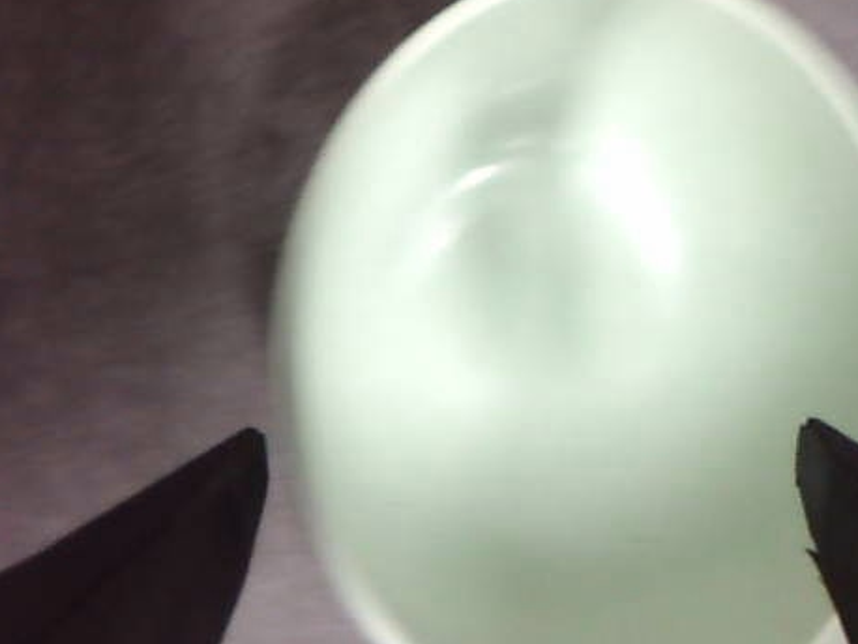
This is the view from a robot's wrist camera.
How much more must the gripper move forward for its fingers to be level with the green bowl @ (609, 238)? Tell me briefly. The approach depth from the fingertips to the green bowl @ (609, 238) is about 9.3 centimeters.
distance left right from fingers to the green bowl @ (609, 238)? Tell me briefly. The TCP must translate sideways to align with the green bowl @ (609, 238), by 1.7 centimeters right.
